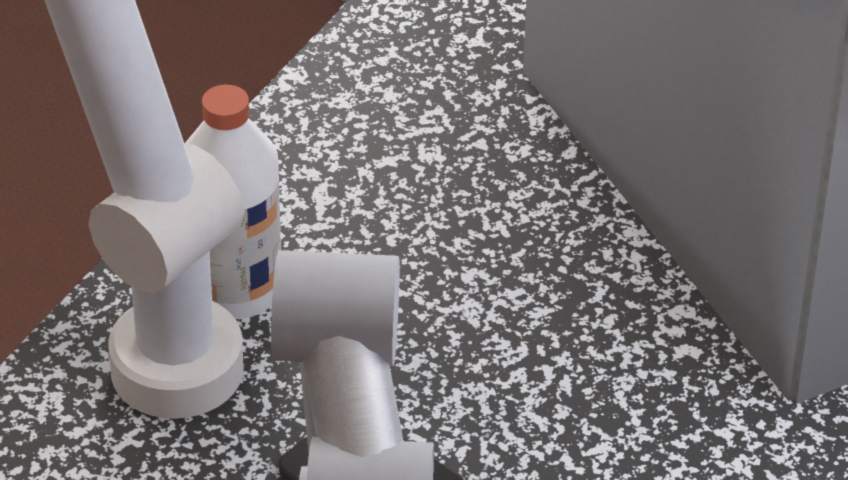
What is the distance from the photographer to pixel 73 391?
1947 mm

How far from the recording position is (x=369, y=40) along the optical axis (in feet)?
7.24

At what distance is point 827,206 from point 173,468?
1.478 feet

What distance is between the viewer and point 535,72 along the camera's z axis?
7.091 feet

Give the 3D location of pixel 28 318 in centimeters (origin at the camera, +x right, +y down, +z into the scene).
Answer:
(-42.8, 8.5, 319.1)

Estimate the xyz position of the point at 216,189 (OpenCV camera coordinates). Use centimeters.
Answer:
(-13.0, -3.2, 184.6)

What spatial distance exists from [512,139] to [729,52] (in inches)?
11.73

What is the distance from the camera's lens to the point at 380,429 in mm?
1478

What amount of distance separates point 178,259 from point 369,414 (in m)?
0.38

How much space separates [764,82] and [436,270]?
30.7 cm

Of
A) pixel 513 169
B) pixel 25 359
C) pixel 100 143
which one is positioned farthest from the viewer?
pixel 513 169

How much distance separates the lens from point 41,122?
11.220 feet

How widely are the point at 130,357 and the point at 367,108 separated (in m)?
0.33

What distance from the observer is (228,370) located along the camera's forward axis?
1921 mm

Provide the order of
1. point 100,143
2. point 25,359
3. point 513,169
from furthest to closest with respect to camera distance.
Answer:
1. point 513,169
2. point 25,359
3. point 100,143

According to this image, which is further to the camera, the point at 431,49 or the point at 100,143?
the point at 431,49

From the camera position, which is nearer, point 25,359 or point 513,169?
point 25,359

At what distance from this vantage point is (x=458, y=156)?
2116mm

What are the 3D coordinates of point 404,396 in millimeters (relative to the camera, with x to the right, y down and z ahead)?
(-13, 103, 1947)

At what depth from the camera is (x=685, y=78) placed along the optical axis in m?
1.94

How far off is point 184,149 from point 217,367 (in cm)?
16.3

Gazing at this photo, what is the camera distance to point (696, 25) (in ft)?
6.22
